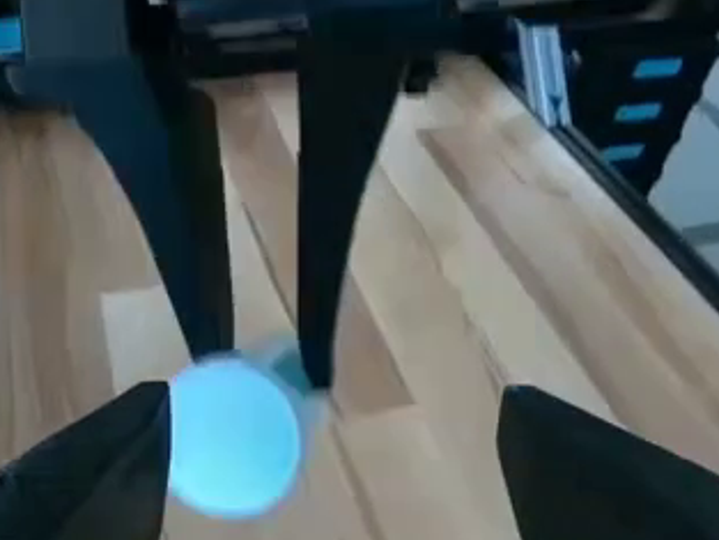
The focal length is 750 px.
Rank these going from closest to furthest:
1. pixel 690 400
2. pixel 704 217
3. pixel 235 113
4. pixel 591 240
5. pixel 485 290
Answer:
pixel 690 400
pixel 485 290
pixel 591 240
pixel 235 113
pixel 704 217

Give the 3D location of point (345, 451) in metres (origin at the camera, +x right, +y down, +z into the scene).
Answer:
(-0.007, 0.078, 0.319)

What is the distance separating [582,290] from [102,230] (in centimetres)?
26.5

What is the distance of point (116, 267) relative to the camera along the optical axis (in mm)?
382

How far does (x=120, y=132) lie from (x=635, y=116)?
626mm

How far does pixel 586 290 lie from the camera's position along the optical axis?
0.416m

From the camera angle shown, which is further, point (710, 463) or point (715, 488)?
point (710, 463)

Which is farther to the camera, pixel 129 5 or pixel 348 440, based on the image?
pixel 348 440

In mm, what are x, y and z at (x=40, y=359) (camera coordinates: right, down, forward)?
(-149, 42, 332)

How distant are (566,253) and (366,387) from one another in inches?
6.21

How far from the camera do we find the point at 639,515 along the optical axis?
7.6cm

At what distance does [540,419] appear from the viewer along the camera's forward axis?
3.77 inches

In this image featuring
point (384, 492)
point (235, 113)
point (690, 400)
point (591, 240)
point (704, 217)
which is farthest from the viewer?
point (704, 217)

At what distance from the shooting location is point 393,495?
30.7cm

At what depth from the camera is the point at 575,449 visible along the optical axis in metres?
0.088

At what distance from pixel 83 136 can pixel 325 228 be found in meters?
0.352

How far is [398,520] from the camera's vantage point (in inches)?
11.78

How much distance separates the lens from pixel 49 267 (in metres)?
0.375

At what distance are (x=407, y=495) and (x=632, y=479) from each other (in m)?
0.240

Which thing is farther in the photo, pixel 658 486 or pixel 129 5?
pixel 129 5

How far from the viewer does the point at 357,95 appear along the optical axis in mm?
158

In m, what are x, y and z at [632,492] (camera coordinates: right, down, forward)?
(0.027, 0.023, 0.078)
